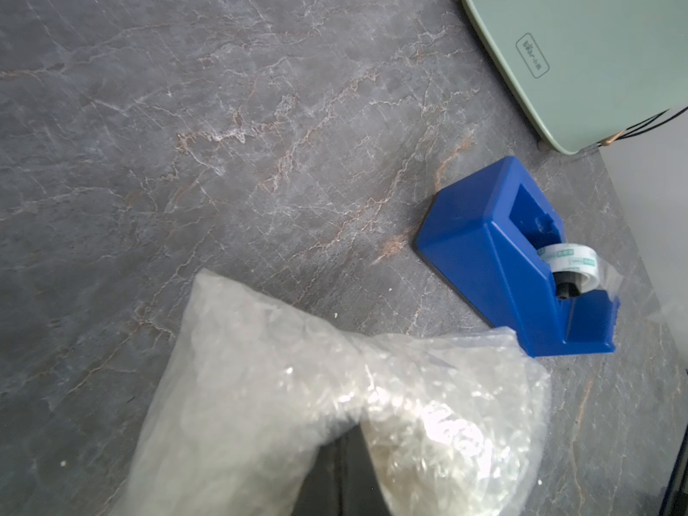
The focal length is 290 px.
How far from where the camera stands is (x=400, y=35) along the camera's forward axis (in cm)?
25.9

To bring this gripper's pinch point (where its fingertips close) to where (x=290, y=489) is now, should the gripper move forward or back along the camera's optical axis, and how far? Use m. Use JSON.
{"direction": "back", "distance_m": 0.024}

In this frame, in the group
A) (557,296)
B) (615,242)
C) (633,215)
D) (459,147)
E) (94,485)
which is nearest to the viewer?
(94,485)

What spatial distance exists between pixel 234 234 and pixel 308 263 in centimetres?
4.6

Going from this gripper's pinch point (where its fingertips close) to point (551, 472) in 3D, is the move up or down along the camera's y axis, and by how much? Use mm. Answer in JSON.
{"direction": "down", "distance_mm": 124}

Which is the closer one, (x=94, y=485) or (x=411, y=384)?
(x=411, y=384)

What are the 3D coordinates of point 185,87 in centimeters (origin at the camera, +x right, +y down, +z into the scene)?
(-8.9, -9.0, 16.1)

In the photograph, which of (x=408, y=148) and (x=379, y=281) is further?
(x=408, y=148)

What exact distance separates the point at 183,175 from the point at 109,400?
4.11 inches

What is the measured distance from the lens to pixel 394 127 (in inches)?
9.23

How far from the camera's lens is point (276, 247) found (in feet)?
0.556

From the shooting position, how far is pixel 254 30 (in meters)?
0.189

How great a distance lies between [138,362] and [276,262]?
79 millimetres

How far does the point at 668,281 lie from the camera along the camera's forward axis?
17.68 inches

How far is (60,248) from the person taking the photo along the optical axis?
123mm

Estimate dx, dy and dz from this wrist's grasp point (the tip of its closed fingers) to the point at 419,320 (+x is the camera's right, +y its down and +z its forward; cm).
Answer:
(5.7, -0.9, 11.7)

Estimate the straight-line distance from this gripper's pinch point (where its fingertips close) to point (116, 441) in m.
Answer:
0.100

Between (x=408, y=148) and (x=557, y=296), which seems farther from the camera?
(x=408, y=148)

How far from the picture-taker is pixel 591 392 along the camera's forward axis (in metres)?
0.309

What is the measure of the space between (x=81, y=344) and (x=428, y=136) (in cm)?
26.4

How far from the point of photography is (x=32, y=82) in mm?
128

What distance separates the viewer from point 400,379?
0.087 metres

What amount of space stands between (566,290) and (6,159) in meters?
0.312

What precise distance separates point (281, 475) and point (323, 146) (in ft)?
0.580

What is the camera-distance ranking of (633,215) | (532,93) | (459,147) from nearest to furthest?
(459,147) < (532,93) < (633,215)

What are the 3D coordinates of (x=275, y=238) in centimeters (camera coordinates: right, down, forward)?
(-4.1, -1.0, 17.0)

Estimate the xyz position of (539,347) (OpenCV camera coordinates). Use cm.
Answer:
(15.3, 6.6, 23.0)
